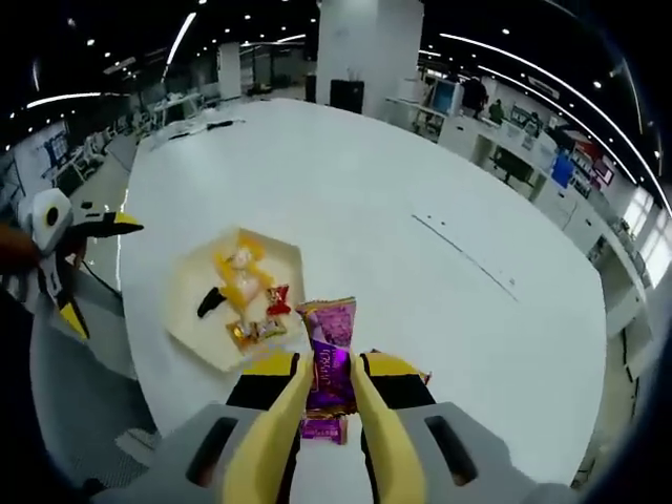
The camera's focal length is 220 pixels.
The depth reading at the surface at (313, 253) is 358 millimetres.
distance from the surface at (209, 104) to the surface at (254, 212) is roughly 6045 millimetres
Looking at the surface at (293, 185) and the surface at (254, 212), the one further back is the surface at (293, 185).
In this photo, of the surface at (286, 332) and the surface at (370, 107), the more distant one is the surface at (370, 107).
